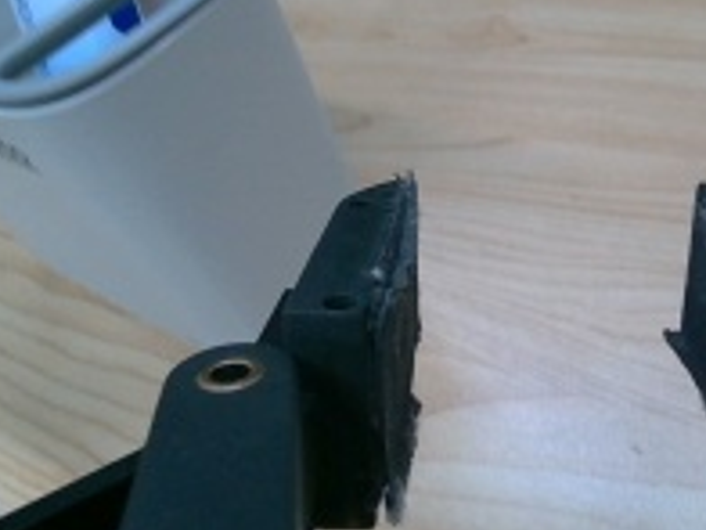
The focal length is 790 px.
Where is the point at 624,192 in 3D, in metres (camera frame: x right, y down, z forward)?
(0.091, -0.024, 0.251)

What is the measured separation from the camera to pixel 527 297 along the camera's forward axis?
239 millimetres

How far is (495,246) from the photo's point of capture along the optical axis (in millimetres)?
256

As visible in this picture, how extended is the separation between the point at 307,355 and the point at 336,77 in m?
0.289

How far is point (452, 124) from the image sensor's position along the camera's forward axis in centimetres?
30.4

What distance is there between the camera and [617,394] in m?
0.208

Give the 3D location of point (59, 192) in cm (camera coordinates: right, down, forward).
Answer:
(-7.2, -1.9, 21.1)

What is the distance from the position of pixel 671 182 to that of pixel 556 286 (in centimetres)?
5.6

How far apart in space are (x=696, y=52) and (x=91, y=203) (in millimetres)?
221

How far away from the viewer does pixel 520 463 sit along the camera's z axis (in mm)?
206

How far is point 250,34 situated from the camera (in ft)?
0.652

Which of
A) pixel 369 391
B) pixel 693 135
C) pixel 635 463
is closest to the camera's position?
pixel 369 391

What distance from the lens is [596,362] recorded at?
21.6cm

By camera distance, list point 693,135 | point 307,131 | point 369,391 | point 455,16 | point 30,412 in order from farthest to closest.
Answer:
1. point 455,16
2. point 30,412
3. point 693,135
4. point 307,131
5. point 369,391

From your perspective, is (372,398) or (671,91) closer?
(372,398)

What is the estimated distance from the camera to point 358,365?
77 mm

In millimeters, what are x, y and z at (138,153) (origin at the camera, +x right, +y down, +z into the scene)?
(-48, -26, 190)

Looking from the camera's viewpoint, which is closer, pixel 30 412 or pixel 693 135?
pixel 693 135

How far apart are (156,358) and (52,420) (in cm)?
3.7

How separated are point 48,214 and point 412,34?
0.604ft

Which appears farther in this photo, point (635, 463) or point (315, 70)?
point (315, 70)

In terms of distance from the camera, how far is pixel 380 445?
3.13 inches

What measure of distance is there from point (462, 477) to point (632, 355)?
58mm
